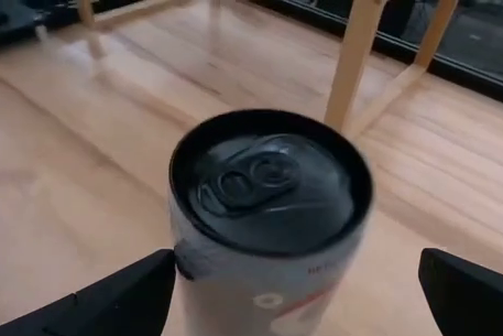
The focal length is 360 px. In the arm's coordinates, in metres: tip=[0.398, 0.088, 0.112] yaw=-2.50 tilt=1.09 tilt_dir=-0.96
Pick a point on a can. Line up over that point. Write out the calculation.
Can: at (272, 187)
Going straight down, the gripper lands at: (301, 260)
Offset right in the image ≈ -0.011 m
Offset up in the image ≈ 0.002 m
Image right, in the arm's axes = (cos(yaw), sin(yaw)) = (cos(-2.50), sin(-2.50)) = (-0.801, -0.598)
Image up, in the arm's axes = (-sin(yaw), cos(yaw)) = (0.598, -0.801)
Move = offset right * image right + offset up * image up = -0.011 * (-0.801, -0.598) + 0.002 * (0.598, -0.801) = (0.010, 0.005) m
Target = tip + move = (0.398, 0.088) + (0.010, 0.005) = (0.408, 0.093) m
Length of the move = sqrt(0.010^2 + 0.005^2) = 0.011 m
Lined up before moving (within 0.02 m)? 0.011 < 0.02, so yes
